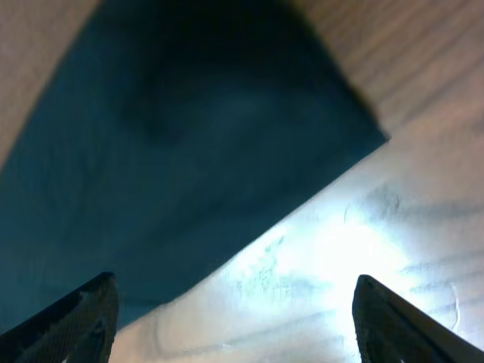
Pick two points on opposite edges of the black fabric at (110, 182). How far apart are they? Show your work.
True size: about 12.7 cm
Endpoints: (43, 94), (190, 288)
Size in the image = sqrt((190 - 43)^2 + (288 - 94)^2) = 243 px
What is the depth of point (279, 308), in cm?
18.6
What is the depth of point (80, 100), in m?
0.16
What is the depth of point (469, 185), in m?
0.15
